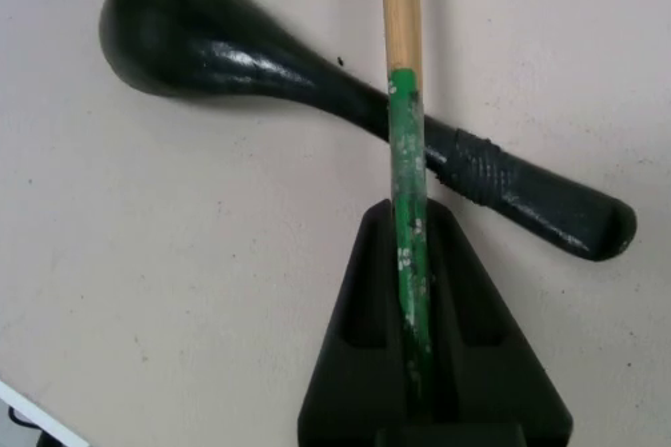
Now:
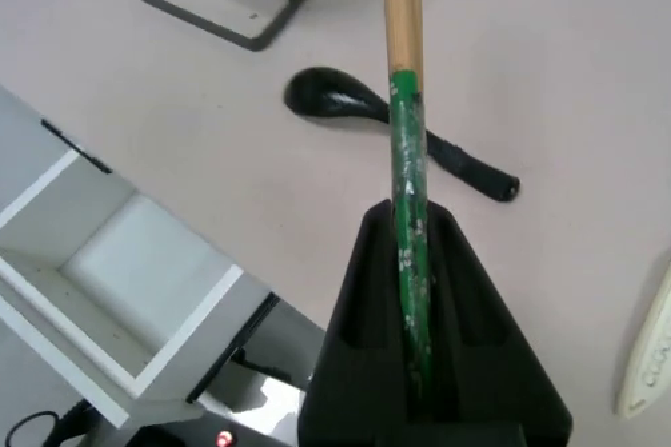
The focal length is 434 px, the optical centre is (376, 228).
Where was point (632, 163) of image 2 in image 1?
out of view
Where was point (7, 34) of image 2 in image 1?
out of view
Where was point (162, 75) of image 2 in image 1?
out of view
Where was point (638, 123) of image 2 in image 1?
out of view
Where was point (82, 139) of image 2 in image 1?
out of view
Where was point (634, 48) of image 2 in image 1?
out of view
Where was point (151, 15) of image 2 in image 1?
out of view
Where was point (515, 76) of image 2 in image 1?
out of view
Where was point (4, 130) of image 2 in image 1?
out of view
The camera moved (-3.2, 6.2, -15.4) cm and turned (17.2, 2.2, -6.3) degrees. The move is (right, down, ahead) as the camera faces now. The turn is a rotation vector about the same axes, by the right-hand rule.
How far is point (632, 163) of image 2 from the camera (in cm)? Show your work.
Match in image 1: out of view, so can't triangulate
Depth ≈ 28.9 cm
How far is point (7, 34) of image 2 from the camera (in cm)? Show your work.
Match in image 1: out of view, so can't triangulate
Depth ≈ 33.0 cm
